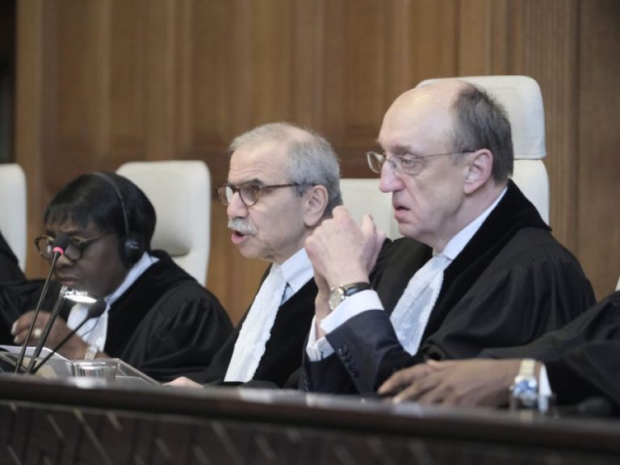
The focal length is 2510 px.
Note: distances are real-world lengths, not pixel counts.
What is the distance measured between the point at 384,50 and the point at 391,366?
17.6ft

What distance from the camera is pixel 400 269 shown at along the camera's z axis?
5987mm

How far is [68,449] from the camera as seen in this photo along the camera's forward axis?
11.5 ft

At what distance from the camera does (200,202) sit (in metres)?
8.51

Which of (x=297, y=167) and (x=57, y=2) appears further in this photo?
(x=57, y=2)

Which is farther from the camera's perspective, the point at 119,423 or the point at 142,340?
the point at 142,340

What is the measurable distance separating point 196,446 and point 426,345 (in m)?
2.07

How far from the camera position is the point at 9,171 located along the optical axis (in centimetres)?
994

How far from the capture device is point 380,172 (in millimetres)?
5877

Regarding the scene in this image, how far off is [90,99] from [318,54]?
2012 mm

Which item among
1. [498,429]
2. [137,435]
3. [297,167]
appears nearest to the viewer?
[498,429]

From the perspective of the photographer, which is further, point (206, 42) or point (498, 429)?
point (206, 42)

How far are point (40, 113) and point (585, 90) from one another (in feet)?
13.3

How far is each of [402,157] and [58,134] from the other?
715 centimetres

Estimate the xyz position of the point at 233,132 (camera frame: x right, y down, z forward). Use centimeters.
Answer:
(-34, -44, 1112)

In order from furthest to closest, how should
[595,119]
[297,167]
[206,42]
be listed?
1. [206,42]
2. [595,119]
3. [297,167]

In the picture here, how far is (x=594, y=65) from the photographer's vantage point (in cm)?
938

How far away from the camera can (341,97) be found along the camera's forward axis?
10.5 metres

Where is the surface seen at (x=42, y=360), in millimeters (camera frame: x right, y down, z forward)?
(-592, 283, 5553)

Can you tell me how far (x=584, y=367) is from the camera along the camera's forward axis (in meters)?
4.11

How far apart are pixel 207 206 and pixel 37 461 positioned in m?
4.96

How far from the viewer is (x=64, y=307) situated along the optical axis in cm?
830

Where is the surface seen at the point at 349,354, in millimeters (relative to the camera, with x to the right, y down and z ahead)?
(79, 246, 5064)
